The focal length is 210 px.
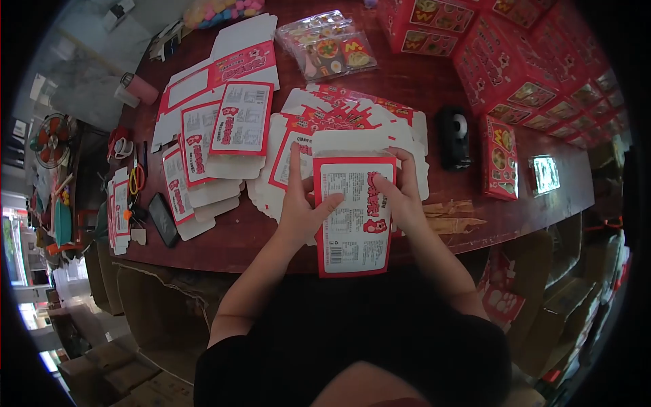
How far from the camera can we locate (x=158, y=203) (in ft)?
1.596

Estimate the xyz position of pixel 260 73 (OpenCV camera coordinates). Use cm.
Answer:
(-16.4, -34.3, 47.9)

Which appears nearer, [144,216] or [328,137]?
[328,137]

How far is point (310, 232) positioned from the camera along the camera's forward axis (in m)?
0.308

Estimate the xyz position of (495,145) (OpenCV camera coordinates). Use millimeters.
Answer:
(436, -133, 369)

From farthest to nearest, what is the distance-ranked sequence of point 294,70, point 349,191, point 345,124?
point 294,70
point 345,124
point 349,191

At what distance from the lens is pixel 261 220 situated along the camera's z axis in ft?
1.540

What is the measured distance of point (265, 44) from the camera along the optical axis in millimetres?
499

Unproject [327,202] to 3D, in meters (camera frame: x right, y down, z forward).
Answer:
(0.010, 0.005, 0.299)

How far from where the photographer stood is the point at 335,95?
1.544ft

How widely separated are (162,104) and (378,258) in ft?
2.645

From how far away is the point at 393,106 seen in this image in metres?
0.456

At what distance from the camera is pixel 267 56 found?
0.489m

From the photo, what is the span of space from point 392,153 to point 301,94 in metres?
0.312

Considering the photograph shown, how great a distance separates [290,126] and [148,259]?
607 millimetres

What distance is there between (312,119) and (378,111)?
0.435 ft

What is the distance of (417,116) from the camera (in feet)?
1.443

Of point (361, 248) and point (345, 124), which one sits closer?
point (361, 248)

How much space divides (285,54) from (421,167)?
477 millimetres

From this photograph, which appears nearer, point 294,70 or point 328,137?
point 328,137

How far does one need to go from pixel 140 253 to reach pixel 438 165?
0.924 m

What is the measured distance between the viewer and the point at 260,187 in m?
0.427

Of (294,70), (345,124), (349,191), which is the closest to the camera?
(349,191)
